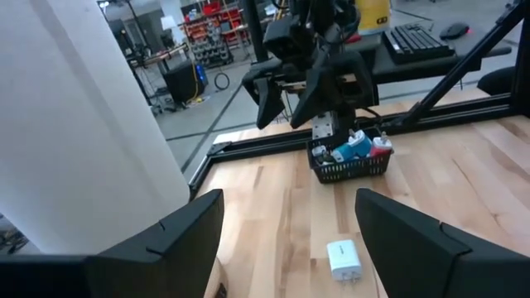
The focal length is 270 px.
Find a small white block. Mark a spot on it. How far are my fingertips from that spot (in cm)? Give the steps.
Where the fingertips would meet: pixel (292, 198), depth ~ 11.0 cm
Small white block: pixel (344, 260), depth ~ 35.3 cm
Ahead = object depth - fingertip depth = 35.3 - 11.0 = 24.3 cm
Right of the fingertips ~ 9.1 cm
Down from the fingertips ~ 12.5 cm
Distance = sqrt(ahead**2 + right**2 + down**2) = sqrt(24.3**2 + 9.1**2 + 12.5**2) = 28.8 cm
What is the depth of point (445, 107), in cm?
62.5
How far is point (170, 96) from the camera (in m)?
4.949
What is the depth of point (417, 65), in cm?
79.5
